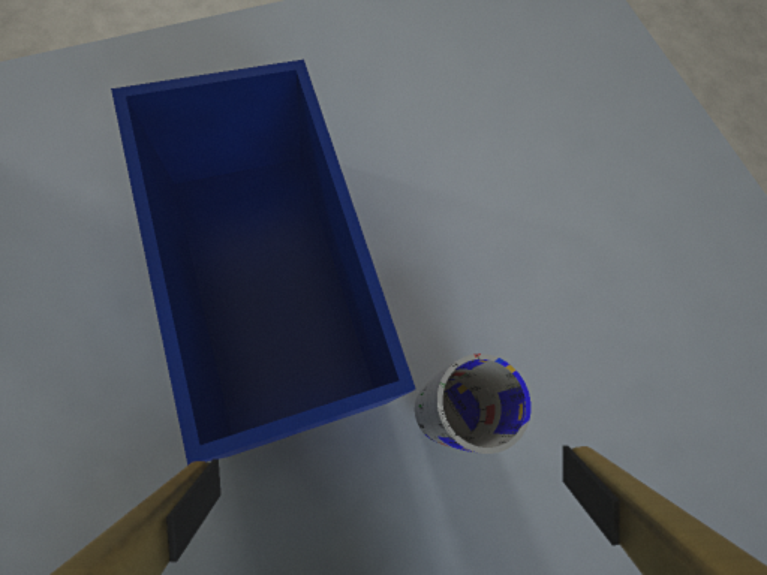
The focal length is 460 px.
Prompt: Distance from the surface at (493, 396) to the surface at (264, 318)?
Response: 13.0 centimeters.

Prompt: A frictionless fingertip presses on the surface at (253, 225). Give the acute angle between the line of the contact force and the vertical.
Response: 0 degrees.

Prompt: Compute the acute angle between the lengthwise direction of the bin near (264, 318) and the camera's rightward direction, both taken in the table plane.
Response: 72 degrees.

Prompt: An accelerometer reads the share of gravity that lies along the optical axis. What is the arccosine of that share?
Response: 20 degrees.

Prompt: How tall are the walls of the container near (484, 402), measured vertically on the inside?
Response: 5.7 centimeters.

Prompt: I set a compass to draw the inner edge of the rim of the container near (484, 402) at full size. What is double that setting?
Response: 3.8 centimeters.

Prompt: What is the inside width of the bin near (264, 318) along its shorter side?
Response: 7.6 centimeters.

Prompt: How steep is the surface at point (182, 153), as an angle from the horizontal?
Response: 90 degrees.

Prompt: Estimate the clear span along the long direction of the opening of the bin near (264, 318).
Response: 15.3 centimeters.

